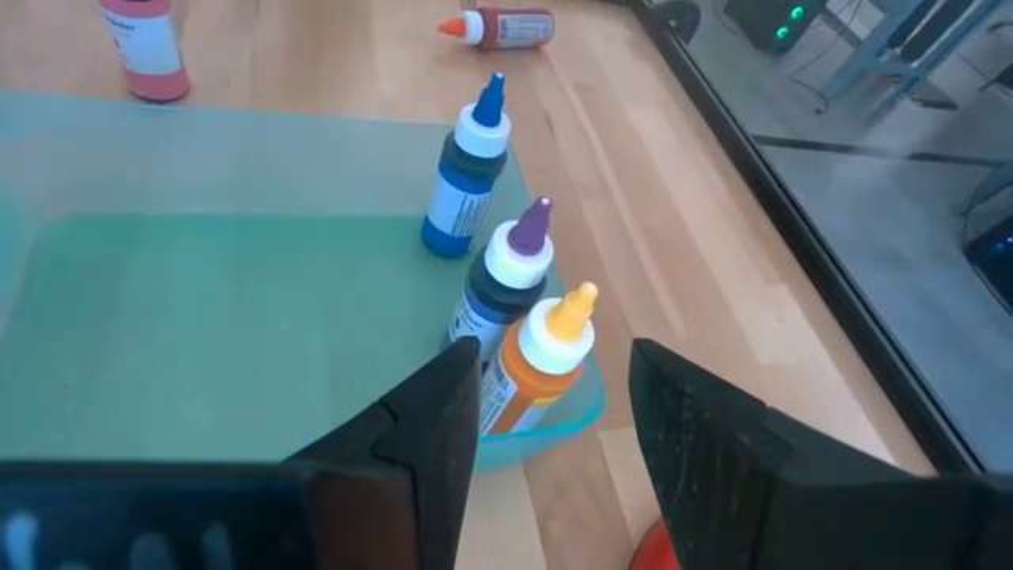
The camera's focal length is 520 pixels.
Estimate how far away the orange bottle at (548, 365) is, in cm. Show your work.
Physical size ~ 3.3 cm
Opposite edges: (504, 341), (576, 381)
Apparent size = sqrt((576 - 504)**2 + (381 - 341)**2) = 82 px
Distance from the camera = focal length * physical size / apparent size = 520 * 3.3 / 82 = 20.9 cm
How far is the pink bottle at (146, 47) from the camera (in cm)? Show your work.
Physical size ~ 3.2 cm
Opposite edges: (120, 54), (175, 41)
Apparent size = sqrt((175 - 120)**2 + (54 - 41)**2) = 57 px
Distance from the camera = focal length * physical size / apparent size = 520 * 3.2 / 57 = 29.2 cm
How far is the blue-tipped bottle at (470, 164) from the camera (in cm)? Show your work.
Physical size ~ 3.2 cm
Opposite edges: (442, 157), (500, 172)
Apparent size = sqrt((500 - 442)**2 + (172 - 157)**2) = 60 px
Distance from the camera = focal length * physical size / apparent size = 520 * 3.2 / 60 = 27.7 cm
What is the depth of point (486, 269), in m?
0.227
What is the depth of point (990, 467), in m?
0.330
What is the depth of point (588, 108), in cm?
48.4
